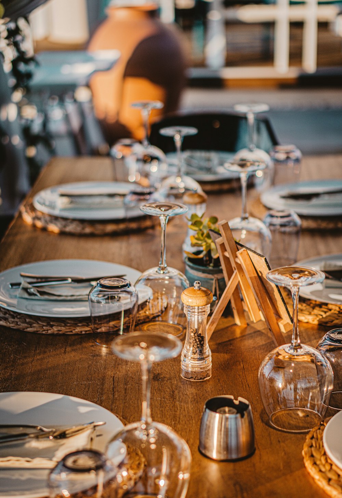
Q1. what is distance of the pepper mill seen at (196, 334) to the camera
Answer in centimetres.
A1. It's roughly 140.7 centimetres from the lens.

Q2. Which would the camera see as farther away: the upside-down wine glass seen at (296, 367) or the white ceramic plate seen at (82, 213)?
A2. That's the white ceramic plate.

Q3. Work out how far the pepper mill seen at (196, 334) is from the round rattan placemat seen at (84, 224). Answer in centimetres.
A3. Best guess: 71.6 centimetres.

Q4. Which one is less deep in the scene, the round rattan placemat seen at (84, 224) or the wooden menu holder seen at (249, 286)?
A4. It's the wooden menu holder.

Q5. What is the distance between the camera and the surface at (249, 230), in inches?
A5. The depth is 69.2 inches.

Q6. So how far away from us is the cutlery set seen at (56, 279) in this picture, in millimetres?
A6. Somewhere near 1687 millimetres.

